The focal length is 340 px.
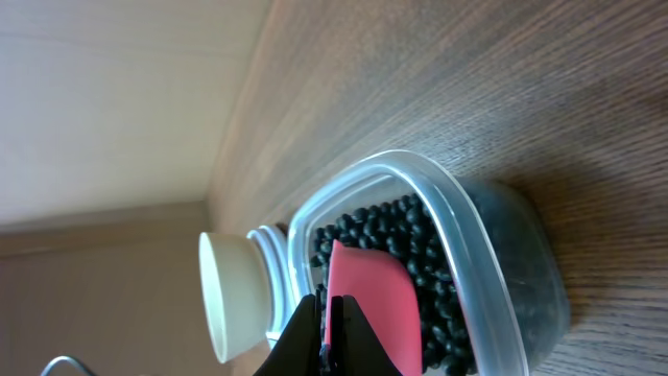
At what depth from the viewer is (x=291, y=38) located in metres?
0.381

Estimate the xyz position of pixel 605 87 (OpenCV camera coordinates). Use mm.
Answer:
(106, -38, 128)

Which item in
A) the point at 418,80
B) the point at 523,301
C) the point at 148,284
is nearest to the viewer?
the point at 523,301

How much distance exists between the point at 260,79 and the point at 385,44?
0.293 m

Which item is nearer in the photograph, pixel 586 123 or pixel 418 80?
pixel 586 123

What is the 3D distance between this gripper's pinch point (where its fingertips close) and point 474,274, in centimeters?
4.6

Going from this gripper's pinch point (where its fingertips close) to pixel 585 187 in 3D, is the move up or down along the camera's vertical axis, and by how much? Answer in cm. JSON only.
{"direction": "up", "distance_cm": 3.5}

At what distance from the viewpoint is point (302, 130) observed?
0.382 metres

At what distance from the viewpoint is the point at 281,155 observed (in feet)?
1.472

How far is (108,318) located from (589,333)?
46.99 inches

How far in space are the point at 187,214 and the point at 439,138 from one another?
1.119 m

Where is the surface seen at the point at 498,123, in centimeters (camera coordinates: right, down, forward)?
(8.4, -3.2, 16.9)

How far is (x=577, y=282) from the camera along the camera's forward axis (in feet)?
0.473

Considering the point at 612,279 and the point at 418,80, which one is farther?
the point at 418,80

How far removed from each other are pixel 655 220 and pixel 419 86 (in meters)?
0.136

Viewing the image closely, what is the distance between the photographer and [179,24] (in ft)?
1.434

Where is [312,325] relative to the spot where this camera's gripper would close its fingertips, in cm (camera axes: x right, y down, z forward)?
(-0.4, -0.5, -2.2)

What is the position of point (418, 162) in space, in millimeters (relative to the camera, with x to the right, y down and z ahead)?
(32, -9, 125)

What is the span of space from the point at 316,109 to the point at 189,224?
96.2cm

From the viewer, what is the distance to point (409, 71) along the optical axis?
8.71 inches

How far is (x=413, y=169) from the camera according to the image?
122mm

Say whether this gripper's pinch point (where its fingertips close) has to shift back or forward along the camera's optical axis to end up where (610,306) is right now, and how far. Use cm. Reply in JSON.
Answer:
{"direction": "forward", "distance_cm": 4.0}

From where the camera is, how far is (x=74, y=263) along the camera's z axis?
100.1cm

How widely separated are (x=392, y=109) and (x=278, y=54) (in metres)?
0.239

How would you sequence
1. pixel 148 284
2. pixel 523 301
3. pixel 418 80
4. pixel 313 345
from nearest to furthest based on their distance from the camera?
pixel 313 345, pixel 523 301, pixel 418 80, pixel 148 284

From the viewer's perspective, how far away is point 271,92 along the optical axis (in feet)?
1.496

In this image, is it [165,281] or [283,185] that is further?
[165,281]
